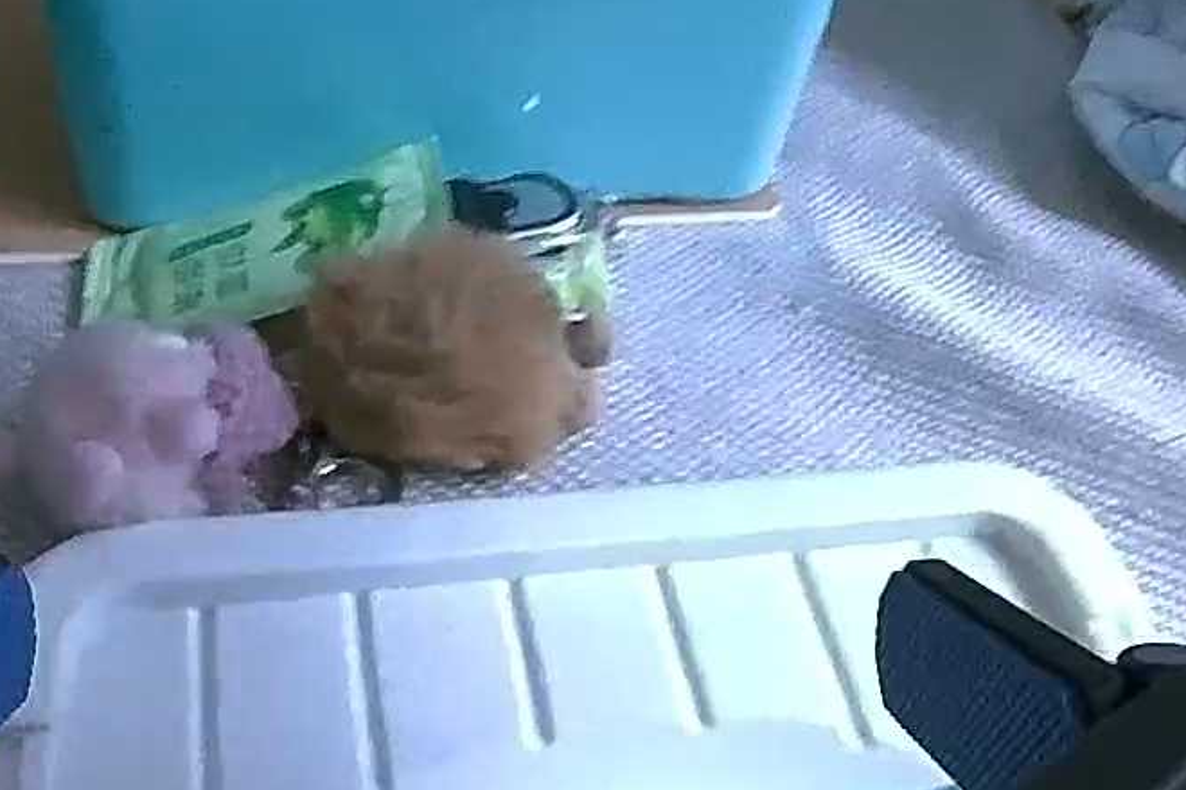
### If sunlight bounced off a mirror at the green packet at [247, 261] and landed on the brown pom-pom at [435, 358], which way in the frame would the reflected light travel, left or right?
A) left
B) right
B) right

### On the horizontal interval spanning the centers of the green packet at [247, 261] and the brown pom-pom at [435, 358], which end, left or right, is the green packet at [247, 261] at?
A) right
B) left
B) left

